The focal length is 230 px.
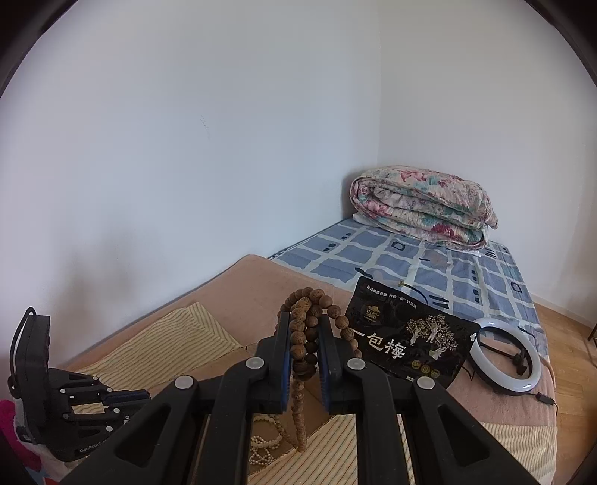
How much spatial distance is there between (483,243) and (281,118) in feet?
3.279

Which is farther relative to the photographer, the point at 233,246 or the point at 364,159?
the point at 364,159

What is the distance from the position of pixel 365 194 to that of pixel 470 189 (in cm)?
51.8

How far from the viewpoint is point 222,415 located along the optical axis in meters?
0.051

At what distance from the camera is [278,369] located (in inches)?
2.97

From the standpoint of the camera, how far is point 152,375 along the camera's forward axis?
316 millimetres

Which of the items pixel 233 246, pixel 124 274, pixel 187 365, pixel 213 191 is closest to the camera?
pixel 187 365

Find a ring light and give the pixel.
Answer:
[503, 358]

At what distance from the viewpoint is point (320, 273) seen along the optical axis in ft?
2.280

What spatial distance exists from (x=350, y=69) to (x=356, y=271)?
3.233ft

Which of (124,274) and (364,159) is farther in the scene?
(364,159)

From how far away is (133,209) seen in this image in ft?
1.251

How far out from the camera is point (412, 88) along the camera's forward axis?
103.8 centimetres

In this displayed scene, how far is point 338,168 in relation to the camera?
1.021 m

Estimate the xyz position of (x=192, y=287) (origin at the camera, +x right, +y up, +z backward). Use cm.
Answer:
(-29.3, -7.7, -57.5)

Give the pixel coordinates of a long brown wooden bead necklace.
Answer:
[304,328]

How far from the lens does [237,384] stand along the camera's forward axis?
0.065 metres

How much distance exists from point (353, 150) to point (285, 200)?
1.886 feet

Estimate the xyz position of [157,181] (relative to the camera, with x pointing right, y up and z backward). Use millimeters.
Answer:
(-309, 167, -408)
